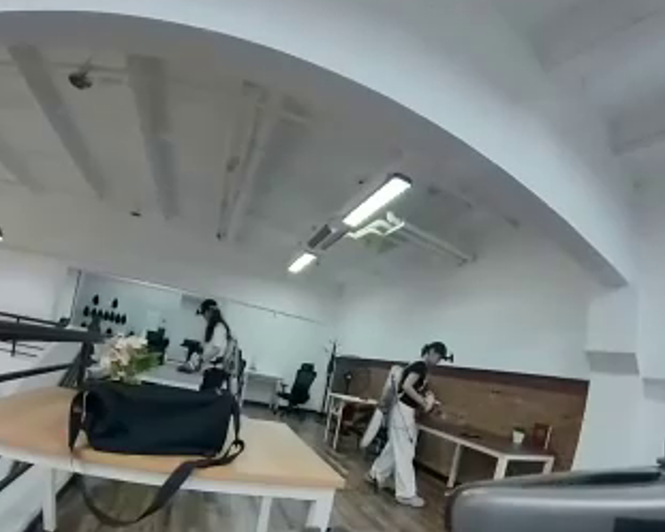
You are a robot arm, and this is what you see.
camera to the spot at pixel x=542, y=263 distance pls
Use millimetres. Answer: 3044 millimetres.
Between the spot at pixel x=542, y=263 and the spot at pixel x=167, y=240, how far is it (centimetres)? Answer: 567.3 centimetres.
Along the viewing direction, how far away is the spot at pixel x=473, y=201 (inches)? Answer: 135.3 inches.
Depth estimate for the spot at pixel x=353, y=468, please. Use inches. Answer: 122.2 inches.
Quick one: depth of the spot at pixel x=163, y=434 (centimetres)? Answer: 69.4 centimetres.
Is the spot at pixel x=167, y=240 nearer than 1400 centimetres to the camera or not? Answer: Yep.
